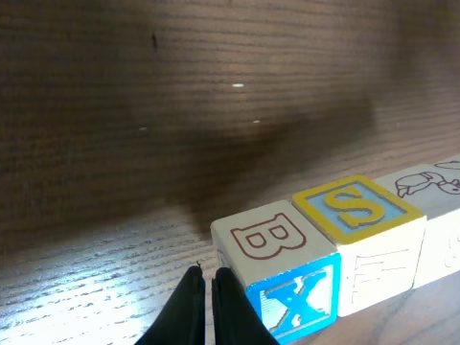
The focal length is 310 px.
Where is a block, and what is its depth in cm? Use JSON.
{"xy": [281, 258], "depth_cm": 8.5}
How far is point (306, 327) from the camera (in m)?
0.092
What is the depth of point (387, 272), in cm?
9.6
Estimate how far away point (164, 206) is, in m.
0.121
